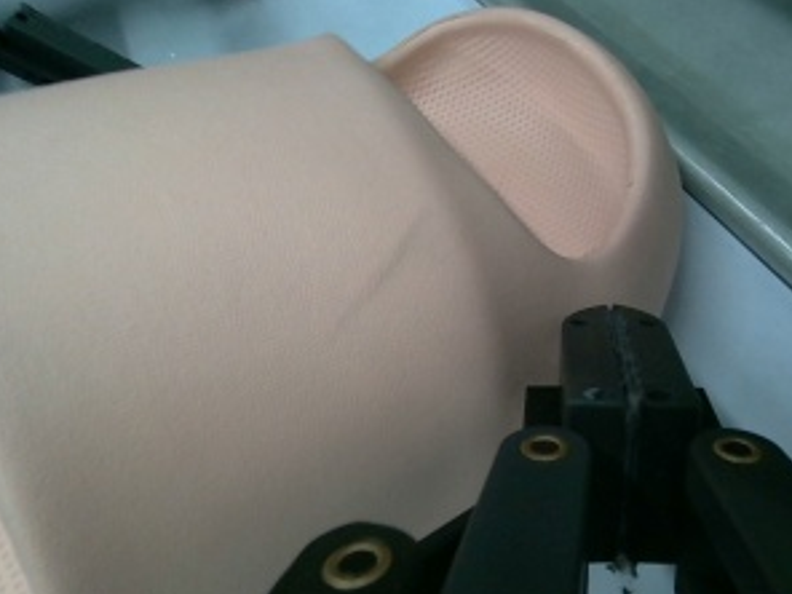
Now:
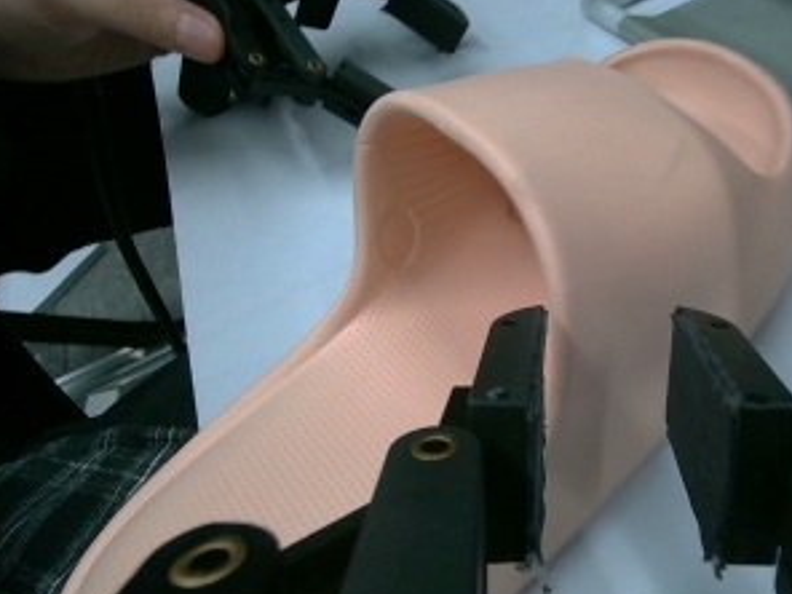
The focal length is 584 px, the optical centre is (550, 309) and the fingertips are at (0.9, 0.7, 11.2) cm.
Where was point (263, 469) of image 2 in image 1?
out of view
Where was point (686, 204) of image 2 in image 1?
[390, 350]
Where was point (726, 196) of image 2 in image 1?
[477, 316]
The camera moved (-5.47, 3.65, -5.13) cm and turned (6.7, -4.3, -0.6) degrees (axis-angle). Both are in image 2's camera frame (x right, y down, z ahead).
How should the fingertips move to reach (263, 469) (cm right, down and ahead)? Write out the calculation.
In image 1: out of view, so can't triangulate
Estimated depth ≈ 16.2 cm
Right of the camera = (x - centre x) × depth / focal length = (263 - 550) × 16.2 / 584 = -8.0 cm
Down from the camera = (y - centre y) × depth / focal length = (469 - 309) × 16.2 / 584 = 4.4 cm
Offset = (right, down, depth) - fingertips = (-8.0, 4.4, 16.2) - (0.9, 0.7, 11.2) = (-8.9, 3.7, 5.0) cm
If I closed now, would that point be between the fingertips? no
